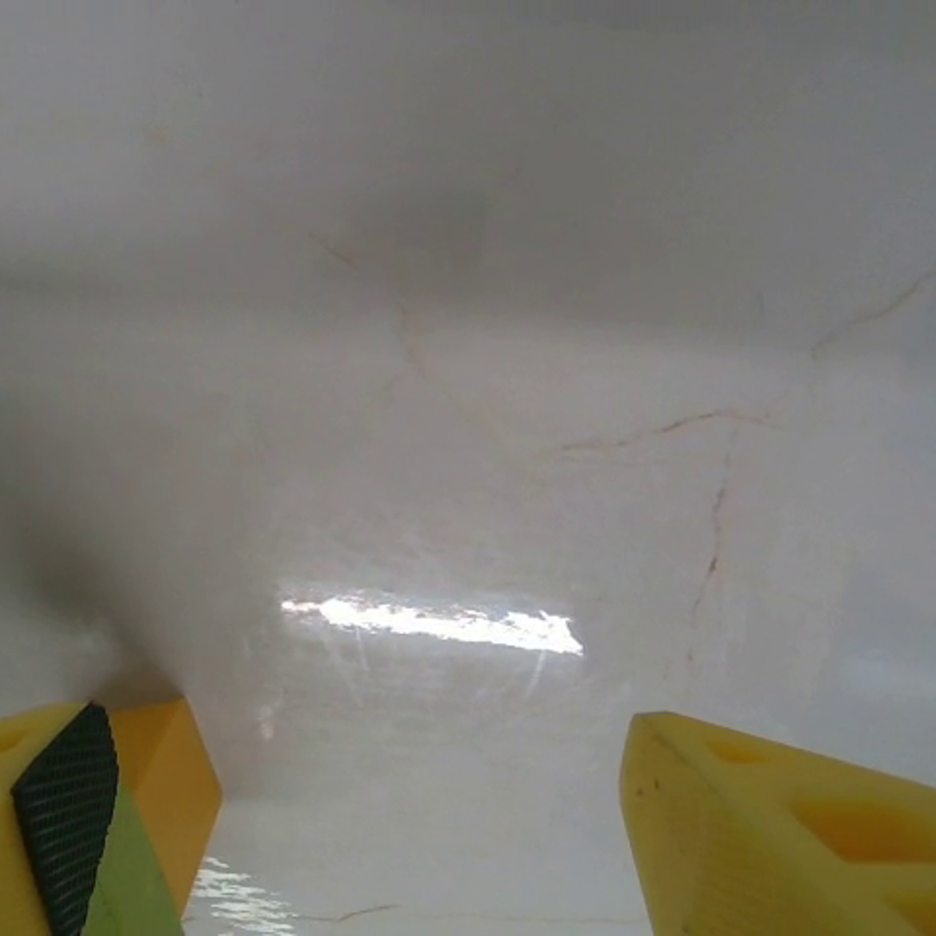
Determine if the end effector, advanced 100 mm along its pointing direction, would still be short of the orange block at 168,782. No
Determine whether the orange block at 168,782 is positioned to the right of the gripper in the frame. No
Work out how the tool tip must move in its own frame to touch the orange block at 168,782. 44 mm left, 69 mm down, 53 mm forward
